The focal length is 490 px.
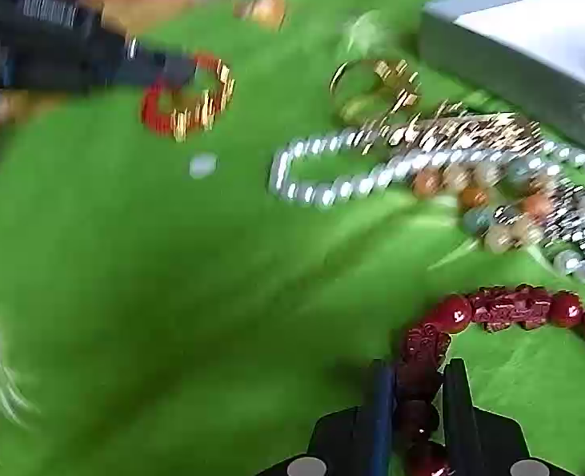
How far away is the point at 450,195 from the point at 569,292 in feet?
0.195

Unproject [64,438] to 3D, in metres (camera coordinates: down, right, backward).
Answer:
(0.061, -0.077, -0.138)

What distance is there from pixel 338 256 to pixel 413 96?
0.100 meters

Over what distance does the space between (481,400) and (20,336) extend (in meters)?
0.167

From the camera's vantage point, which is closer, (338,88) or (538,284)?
(538,284)

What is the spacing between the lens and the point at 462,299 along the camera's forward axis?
13.8cm

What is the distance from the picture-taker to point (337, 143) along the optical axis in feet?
0.671

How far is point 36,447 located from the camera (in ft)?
0.449

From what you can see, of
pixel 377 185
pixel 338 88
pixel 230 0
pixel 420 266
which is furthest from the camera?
pixel 230 0

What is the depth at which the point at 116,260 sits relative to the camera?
18.7 centimetres

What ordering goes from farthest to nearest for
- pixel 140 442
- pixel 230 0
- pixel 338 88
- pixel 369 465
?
pixel 230 0 → pixel 338 88 → pixel 140 442 → pixel 369 465

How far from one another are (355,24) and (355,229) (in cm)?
17.8

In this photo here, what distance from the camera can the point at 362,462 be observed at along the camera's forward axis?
0.082m

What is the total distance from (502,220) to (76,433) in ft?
0.515

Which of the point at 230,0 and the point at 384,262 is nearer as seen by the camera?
the point at 384,262

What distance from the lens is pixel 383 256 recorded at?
0.163 metres

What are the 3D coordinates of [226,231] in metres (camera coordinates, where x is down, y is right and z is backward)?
(-0.002, -0.025, -0.185)

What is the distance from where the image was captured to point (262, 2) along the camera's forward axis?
0.334 m

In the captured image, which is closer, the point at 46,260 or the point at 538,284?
the point at 538,284

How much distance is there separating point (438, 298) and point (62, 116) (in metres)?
0.254

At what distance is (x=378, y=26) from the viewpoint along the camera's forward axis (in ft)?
0.943

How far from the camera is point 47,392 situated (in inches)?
5.93

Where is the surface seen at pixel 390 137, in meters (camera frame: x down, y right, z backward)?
(-0.040, 0.038, -0.193)
